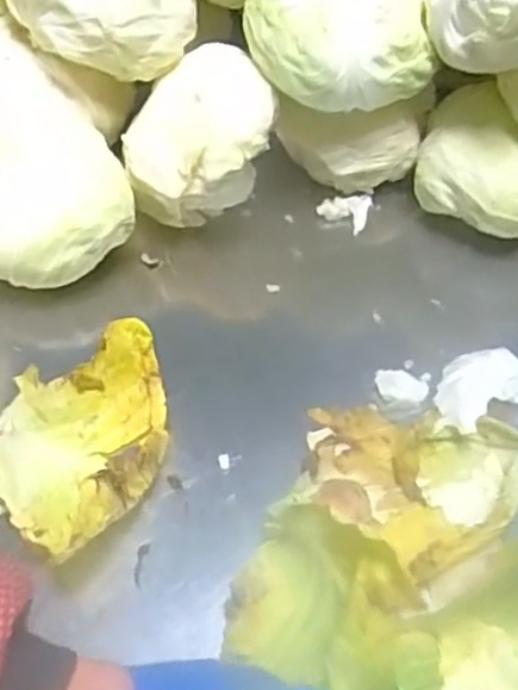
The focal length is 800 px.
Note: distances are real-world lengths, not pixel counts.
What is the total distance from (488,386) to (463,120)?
0.24 metres

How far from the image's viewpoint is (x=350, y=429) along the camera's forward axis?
1.845 ft

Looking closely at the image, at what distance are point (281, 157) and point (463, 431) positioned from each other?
1.022ft

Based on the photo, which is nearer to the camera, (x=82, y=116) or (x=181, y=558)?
(x=181, y=558)

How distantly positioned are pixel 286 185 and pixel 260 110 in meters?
0.10

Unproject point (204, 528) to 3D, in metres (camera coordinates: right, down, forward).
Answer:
(-0.036, 0.120, 0.527)

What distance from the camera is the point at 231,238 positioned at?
2.274ft

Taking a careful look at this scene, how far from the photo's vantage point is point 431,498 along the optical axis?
529 mm

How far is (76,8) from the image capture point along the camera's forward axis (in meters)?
0.60

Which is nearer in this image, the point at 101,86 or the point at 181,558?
the point at 181,558

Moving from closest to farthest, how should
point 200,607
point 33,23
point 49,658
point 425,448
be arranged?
point 49,658 < point 200,607 < point 425,448 < point 33,23

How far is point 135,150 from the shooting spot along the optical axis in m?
0.65

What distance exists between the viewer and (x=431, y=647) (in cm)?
38.0

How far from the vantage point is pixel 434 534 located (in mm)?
508

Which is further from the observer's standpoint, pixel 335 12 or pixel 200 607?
pixel 335 12

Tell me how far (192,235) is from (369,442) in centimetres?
25.4

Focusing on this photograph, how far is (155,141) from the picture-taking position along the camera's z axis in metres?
0.64

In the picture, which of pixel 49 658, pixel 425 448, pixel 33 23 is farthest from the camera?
pixel 33 23

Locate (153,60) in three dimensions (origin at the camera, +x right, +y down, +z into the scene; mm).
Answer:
(-85, -229, 643)

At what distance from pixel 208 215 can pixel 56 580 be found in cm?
31.1

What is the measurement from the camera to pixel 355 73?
579mm

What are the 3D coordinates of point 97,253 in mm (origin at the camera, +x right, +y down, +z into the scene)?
(-126, -72, 628)

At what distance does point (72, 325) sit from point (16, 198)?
11.3 centimetres
